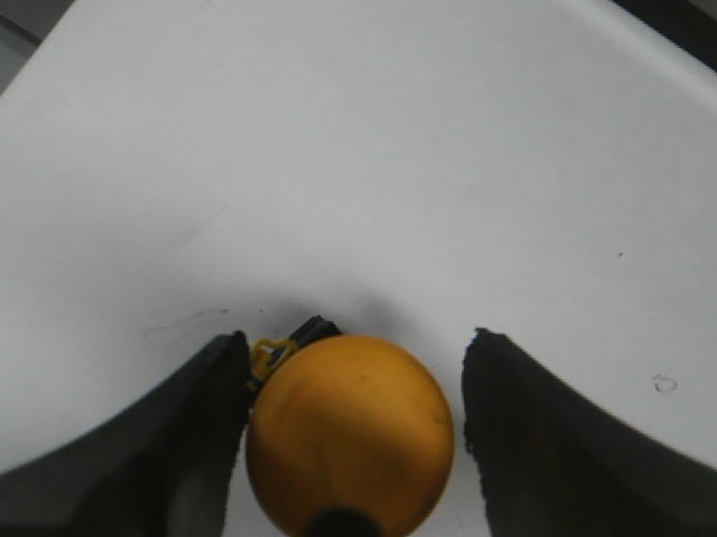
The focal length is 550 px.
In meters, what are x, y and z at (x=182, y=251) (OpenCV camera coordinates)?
(-0.055, 0.002, 0.171)

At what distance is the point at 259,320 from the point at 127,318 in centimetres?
3.9

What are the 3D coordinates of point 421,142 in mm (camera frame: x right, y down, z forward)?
(22, -35, 191)

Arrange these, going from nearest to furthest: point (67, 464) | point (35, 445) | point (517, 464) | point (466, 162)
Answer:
point (67, 464)
point (517, 464)
point (35, 445)
point (466, 162)

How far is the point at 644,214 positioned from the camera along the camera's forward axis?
7.97 inches

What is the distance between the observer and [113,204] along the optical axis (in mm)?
170

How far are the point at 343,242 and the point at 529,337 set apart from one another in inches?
2.82

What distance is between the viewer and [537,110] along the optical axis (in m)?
0.200

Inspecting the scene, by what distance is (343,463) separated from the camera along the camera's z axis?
0.099 meters

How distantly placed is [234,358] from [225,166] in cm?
8.2

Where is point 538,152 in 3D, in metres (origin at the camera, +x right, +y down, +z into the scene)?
(0.064, -0.033, 0.198)

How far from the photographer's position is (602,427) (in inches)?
3.20

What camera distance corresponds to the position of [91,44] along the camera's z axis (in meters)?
0.176

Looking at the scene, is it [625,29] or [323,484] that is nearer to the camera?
[323,484]

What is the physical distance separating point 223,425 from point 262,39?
0.132 metres

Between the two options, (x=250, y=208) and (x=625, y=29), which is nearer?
(x=250, y=208)

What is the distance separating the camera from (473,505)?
0.177m

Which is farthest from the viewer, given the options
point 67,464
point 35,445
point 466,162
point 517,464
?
point 466,162

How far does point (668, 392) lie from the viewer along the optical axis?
0.195m

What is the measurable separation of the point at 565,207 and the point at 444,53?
0.070 metres

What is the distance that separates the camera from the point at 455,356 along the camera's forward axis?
0.598 ft

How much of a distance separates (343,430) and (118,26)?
15.0 cm

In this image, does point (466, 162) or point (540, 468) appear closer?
point (540, 468)
